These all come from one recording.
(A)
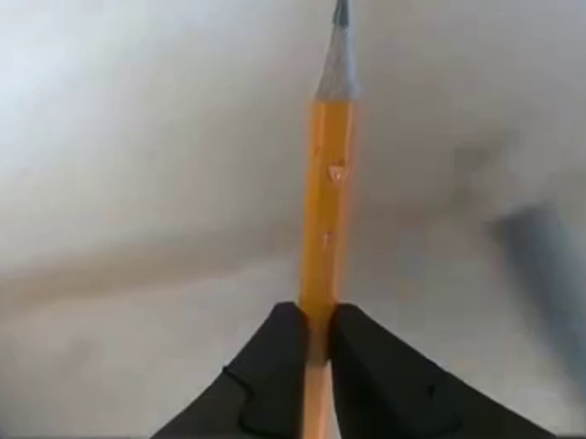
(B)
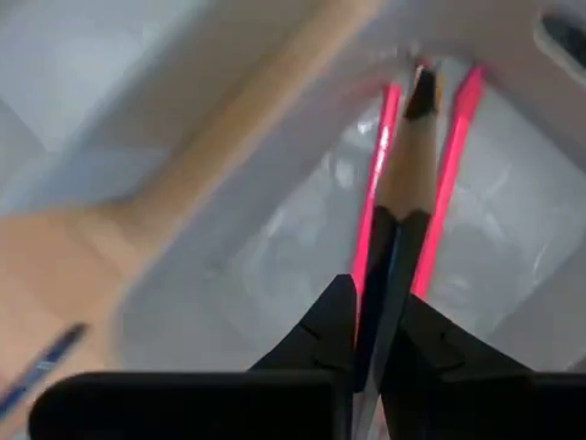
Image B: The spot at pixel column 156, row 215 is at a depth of 22.2cm.
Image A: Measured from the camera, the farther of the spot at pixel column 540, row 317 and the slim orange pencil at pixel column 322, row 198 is the spot at pixel column 540, row 317.
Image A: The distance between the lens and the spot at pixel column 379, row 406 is 7.2cm.
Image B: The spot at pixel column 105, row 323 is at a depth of 22.9cm.
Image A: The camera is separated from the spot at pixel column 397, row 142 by 10.2cm.
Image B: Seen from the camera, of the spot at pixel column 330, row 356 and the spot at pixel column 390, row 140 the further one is the spot at pixel column 390, row 140.
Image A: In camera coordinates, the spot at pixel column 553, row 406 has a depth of 12.5cm.
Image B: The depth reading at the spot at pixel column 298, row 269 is 20.6cm.
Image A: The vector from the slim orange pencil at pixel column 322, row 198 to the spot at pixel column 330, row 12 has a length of 3.2cm.
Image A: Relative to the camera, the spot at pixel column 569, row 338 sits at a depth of 11.7cm.
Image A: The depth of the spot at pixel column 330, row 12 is 9.3cm.
